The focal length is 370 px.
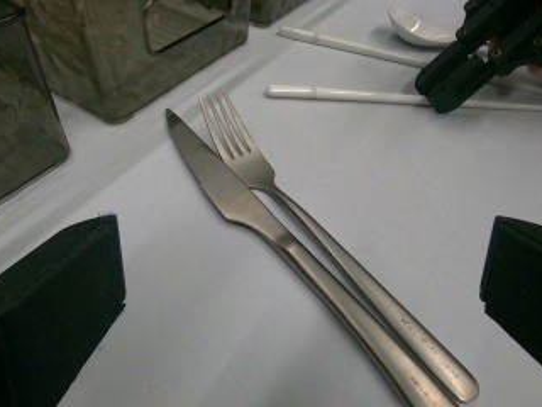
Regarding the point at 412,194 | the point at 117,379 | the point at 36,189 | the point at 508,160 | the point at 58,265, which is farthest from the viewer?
the point at 508,160

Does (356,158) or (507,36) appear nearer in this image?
(356,158)

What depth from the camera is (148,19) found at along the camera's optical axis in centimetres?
21.3

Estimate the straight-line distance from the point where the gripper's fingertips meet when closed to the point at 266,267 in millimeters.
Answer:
66

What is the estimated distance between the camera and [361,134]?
0.245 meters

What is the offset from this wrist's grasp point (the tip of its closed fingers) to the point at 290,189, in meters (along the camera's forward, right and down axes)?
(0.094, 0.002, -0.016)

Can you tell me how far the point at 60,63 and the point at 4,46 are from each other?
6.6 cm

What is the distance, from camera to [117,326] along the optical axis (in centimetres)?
14.9

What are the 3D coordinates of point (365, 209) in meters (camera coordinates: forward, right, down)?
(0.203, 0.052, 0.003)

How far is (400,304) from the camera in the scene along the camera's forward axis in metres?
0.166

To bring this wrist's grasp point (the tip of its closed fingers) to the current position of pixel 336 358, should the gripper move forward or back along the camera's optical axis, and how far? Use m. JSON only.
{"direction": "forward", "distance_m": 0.037}

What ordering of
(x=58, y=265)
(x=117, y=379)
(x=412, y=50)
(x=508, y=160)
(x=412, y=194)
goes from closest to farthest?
1. (x=58, y=265)
2. (x=117, y=379)
3. (x=412, y=194)
4. (x=508, y=160)
5. (x=412, y=50)

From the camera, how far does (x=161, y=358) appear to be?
0.469ft

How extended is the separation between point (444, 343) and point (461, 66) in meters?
0.185

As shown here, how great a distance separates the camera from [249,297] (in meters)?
0.163

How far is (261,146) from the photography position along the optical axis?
0.228 meters

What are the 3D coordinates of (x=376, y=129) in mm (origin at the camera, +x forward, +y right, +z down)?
(251, 72, -50)

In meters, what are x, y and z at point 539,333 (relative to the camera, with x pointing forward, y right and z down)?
(0.072, 0.053, 0.026)

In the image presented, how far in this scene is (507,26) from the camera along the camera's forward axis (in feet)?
0.812

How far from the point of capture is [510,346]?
0.161 meters

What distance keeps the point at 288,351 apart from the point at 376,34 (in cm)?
30.6

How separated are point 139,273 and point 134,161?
0.072 meters

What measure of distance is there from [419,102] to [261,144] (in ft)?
0.431

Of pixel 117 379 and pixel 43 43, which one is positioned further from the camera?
pixel 43 43

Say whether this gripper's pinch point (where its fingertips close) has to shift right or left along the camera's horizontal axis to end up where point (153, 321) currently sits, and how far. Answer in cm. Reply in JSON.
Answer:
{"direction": "left", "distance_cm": 5.8}

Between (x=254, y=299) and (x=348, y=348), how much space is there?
0.044 metres
